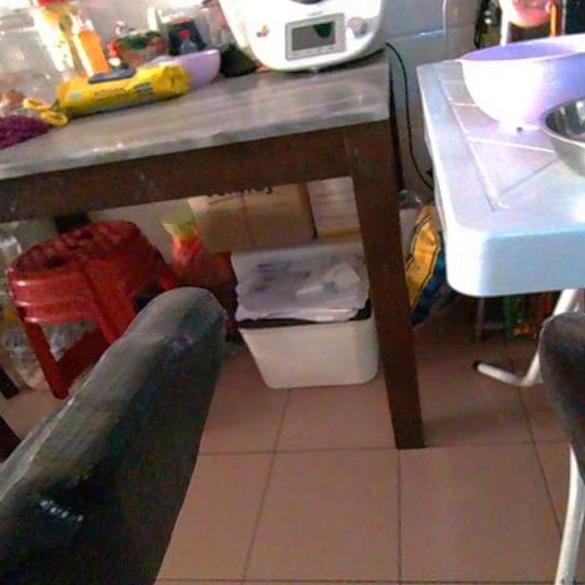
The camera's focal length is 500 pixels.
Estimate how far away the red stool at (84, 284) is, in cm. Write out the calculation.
True size ~ 33.2 cm
Endpoints: (29, 340), (138, 230)
Size in pixels = sqrt((138 - 29)**2 + (340 - 230)**2) = 155 px
Distance from the camera = focal length * true size / size in pixels = 500 * 33.2 / 155 = 107.1 cm
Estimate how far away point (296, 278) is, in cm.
118.8
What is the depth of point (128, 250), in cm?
105.4
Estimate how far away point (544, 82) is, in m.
0.387
